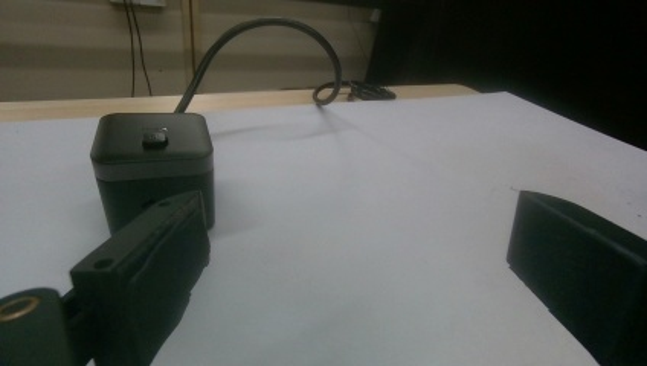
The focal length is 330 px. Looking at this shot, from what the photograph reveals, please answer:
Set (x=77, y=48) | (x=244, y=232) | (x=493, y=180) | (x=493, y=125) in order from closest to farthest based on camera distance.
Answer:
(x=244, y=232) → (x=493, y=180) → (x=493, y=125) → (x=77, y=48)

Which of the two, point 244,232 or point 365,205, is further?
point 365,205

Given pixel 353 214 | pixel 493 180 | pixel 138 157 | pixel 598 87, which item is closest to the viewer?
pixel 138 157

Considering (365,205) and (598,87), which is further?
(598,87)

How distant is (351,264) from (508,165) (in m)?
0.259

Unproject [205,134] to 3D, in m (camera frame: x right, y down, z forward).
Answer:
(-0.072, -0.029, 0.201)

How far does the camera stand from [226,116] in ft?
1.165

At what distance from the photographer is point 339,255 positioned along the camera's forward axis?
21.7cm

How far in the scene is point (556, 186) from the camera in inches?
13.63

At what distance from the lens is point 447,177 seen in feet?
1.065

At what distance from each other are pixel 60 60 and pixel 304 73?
0.978 meters

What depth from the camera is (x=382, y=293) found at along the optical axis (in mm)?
197

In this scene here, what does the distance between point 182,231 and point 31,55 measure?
1.434 metres

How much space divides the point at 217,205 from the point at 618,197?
0.406 m

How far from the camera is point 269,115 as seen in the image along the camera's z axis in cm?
37.4

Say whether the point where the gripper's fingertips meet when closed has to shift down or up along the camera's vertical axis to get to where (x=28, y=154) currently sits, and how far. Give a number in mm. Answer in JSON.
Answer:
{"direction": "up", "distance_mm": 29}

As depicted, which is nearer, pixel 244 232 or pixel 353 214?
pixel 244 232

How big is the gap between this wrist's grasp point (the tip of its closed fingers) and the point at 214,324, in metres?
0.103

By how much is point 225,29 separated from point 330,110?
1164mm

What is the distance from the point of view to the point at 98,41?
1145mm

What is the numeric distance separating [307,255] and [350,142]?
0.172 m

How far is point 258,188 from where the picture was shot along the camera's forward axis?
26.2cm

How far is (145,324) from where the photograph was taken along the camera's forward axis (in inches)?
2.37

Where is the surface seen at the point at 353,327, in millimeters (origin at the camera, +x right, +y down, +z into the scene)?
(16, 76, 175)

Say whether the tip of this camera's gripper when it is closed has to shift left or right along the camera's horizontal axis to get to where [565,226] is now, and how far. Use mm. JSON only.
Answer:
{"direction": "right", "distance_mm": 45}

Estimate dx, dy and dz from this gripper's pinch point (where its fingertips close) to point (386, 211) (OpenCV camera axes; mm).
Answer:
(41, 15, 151)

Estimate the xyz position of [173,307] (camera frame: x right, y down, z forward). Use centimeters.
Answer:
(-3.1, 2.5, 6.8)
